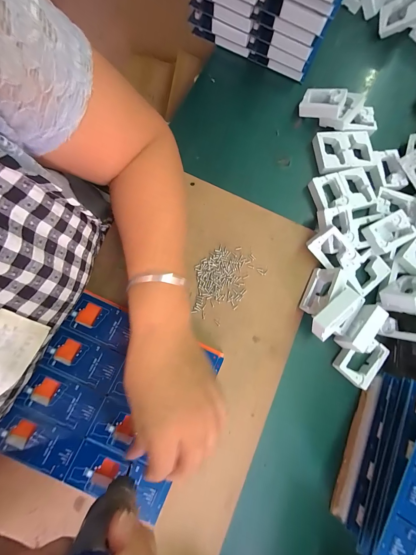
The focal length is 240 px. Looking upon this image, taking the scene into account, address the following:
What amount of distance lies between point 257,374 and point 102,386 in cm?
17.1

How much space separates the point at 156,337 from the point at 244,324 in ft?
0.425

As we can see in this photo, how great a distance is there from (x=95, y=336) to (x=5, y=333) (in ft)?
0.325

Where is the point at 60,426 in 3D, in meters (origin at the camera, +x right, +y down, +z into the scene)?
(-0.145, 0.146, 0.264)

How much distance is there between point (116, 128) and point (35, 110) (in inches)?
3.08

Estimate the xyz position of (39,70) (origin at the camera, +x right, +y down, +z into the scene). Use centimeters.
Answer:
(-9.5, -11.9, 13.5)

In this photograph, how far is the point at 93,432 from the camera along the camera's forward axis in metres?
0.265

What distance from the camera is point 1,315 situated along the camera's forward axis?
17.7 centimetres

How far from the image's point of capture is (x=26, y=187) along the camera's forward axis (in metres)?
0.157

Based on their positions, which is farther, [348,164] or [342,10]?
[342,10]

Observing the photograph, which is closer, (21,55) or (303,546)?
(21,55)

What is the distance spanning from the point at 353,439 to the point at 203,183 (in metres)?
0.363

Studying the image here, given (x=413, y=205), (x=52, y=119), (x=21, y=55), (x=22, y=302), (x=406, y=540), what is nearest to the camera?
(x=21, y=55)

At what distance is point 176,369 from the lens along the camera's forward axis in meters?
0.208

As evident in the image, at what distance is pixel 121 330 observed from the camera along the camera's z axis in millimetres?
278

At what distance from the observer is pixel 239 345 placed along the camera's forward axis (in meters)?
0.303

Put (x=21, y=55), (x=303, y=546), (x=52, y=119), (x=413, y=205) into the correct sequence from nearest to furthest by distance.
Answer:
(x=21, y=55), (x=52, y=119), (x=303, y=546), (x=413, y=205)

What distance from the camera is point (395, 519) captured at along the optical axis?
0.217m

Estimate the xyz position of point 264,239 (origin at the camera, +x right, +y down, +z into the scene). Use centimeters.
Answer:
(7.6, -5.2, 31.8)

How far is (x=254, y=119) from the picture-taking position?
1.141 feet

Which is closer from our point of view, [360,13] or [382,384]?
[382,384]

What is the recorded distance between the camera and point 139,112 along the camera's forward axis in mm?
216

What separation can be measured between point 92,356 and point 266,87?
0.450 meters
